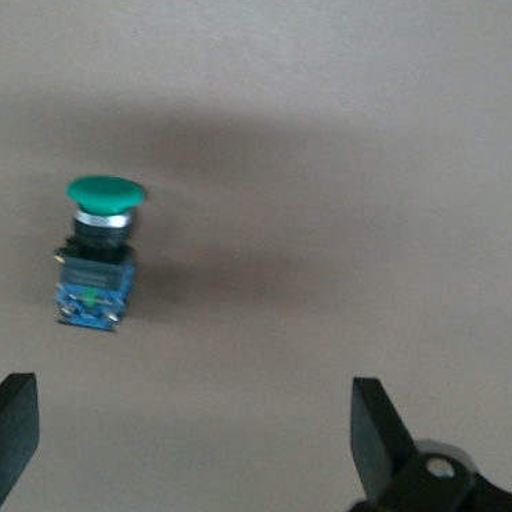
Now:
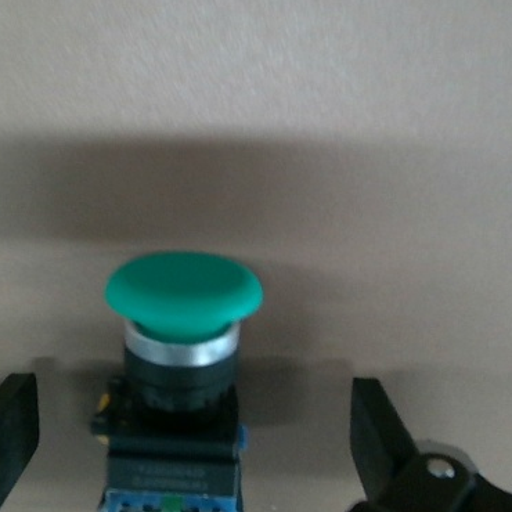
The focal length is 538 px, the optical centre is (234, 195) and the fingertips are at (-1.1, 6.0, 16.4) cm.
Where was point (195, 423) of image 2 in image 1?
[104, 254]
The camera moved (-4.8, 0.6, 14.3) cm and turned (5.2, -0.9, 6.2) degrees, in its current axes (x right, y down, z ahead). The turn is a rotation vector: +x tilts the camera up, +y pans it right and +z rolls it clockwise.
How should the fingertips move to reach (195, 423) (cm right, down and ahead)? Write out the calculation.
Same point in image 1: (104, 254)
Lens distortion: small
Corrected for the turn = (104, 254) rotated by (-5.2, 0.9, -6.2) degrees = (121, 317)
Parallax in y = 317 - 423 = -106 px
Pixels from centre = 317 - 195 = 122 px
Depth = (focal length * move down - pixels from centre * move ahead) / parallax = (538 * 0.6 - 122 * 14.3) / (-106) = (322.8 - 1744.6) / (-106) = -1421.8 / (-106) = 13.4 cm
Right of the camera = (x - centre x) * depth / focal length = (195 - 234) * 13.4 / 538 = -1.0 cm
Down from the camera = (y - centre y) * depth / focal length = (423 - 195) * 13.4 / 538 = 5.7 cm
From the fingertips = (right, down, depth) - fingertips = (-1.0, 5.7, 13.4) - (-1.1, 6.0, 16.4) = (0.1, -0.3, -3.0) cm
If I closed now, would that point be between the fingertips? maybe
